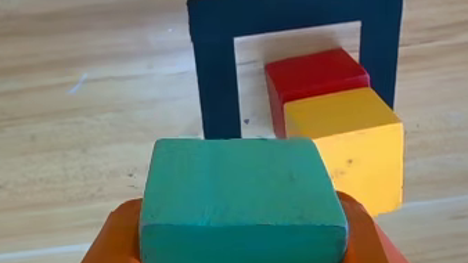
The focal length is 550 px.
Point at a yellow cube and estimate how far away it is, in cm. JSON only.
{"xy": [356, 132], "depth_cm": 20.5}
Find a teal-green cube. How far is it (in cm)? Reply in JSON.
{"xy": [243, 223], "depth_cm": 11.0}
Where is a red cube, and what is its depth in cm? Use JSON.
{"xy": [319, 74], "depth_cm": 24.6}
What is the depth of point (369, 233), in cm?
11.9
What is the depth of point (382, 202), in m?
0.22
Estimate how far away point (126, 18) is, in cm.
25.5
